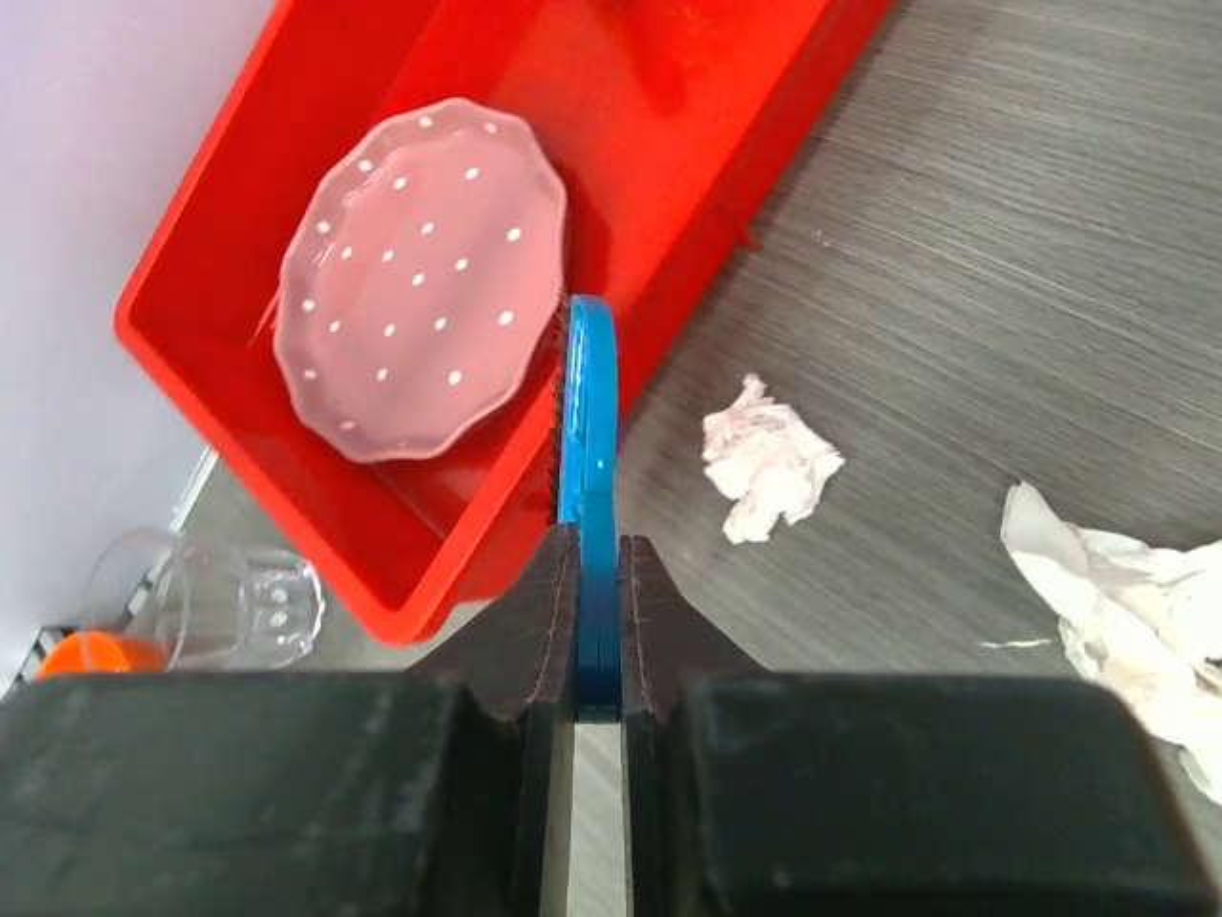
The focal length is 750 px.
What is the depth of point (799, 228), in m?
0.32
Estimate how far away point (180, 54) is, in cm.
41.0
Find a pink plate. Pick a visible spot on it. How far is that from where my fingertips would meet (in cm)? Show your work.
Where the fingertips would meet: at (599, 548), depth ≈ 14.9 cm
Pink plate: at (422, 272), depth ≈ 40.1 cm
Forward = object depth - fingertip depth = 40.1 - 14.9 = 25.2 cm
Right of the fingertips ≈ -10.0 cm
Down from the fingertips ≈ -11.7 cm
Straight-line distance = √(forward² + right² + down²) = √(25.2² + (-10.0)² + (-11.7)²) = 29.5 cm
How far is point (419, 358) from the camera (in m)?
0.40
